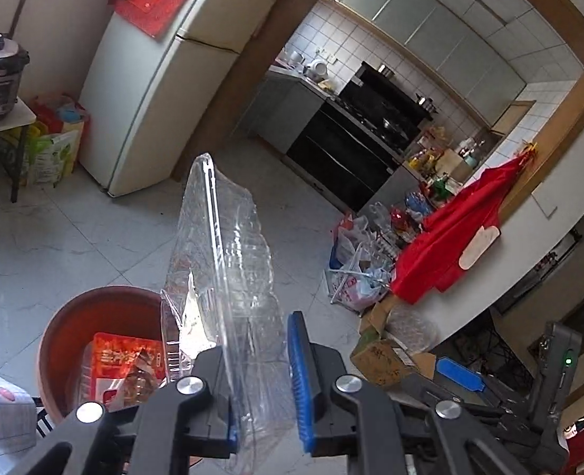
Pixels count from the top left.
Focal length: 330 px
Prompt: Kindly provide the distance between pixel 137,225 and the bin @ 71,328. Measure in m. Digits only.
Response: 1.21

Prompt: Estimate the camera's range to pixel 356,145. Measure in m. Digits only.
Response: 2.90

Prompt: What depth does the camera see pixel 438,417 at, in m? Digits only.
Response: 0.06

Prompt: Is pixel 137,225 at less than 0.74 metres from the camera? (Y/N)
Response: N

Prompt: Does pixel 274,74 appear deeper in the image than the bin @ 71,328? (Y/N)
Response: Y

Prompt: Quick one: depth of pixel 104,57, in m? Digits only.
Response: 1.13

